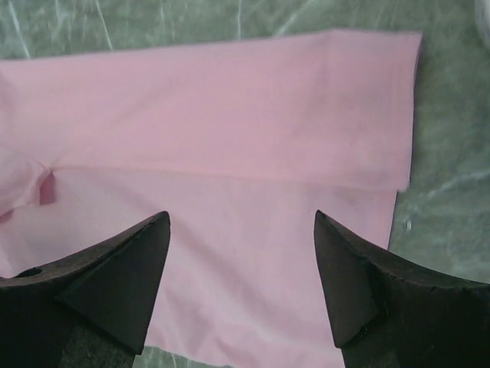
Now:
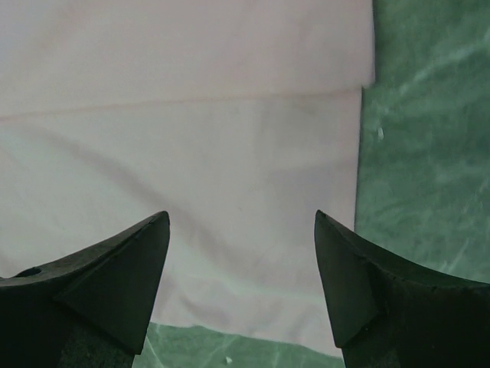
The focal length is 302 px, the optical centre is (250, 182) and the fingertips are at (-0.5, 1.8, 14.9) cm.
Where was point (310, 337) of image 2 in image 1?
out of view
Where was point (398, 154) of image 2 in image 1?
[422, 244]
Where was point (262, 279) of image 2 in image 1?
[293, 332]
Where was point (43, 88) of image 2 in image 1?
[116, 148]
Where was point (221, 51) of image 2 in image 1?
[279, 143]
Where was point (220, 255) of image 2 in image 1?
[258, 308]
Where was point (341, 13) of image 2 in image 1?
[386, 130]
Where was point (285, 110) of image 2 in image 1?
[329, 197]
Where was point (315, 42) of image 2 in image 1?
[362, 148]
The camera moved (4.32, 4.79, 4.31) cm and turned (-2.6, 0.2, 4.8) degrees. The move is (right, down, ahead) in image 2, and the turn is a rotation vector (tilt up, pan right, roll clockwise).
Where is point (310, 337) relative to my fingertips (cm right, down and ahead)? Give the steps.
Match in image 1: out of view, so can't triangulate
Depth by eye: about 27.2 cm
Right of the camera = (x - centre x) * depth / focal length = (310 - 250) * 27.2 / 302 = 5.4 cm
Down from the camera = (y - centre y) * depth / focal length = (337 - 182) * 27.2 / 302 = 14.0 cm
Offset = (right, down, depth) - fingertips = (5.4, 14.0, 27.2) - (-0.5, 1.8, 14.9) = (5.9, 12.2, 12.3) cm
Between the fingers? no
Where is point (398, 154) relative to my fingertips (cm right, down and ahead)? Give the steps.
Match in image 1: (422, 244)
Lens distortion: small
Without the rotation = (422, 244) rotated by (2.6, -0.2, -4.8) degrees = (423, 215)
Shift in y = 215 - 154 = 61 px
Pixels from centre = 215 - 182 = 33 px
Depth = (focal length * move down - pixels from centre * move ahead) / shift = (302 * 4.79 - 33 * 4.31) / 61 = (1446.58 - 142.23) / 61 = 1304.35 / 61 = 21.4 cm
Right of the camera = (x - centre x) * depth / focal length = (398 - 250) * 21.4 / 302 = 10.5 cm
Down from the camera = (y - centre y) * depth / focal length = (154 - 182) * 21.4 / 302 = -2.0 cm
Offset = (right, down, depth) - fingertips = (10.5, -2.0, 21.4) - (-0.5, 1.8, 14.9) = (11.0, -3.8, 6.5) cm
Between the fingers? no
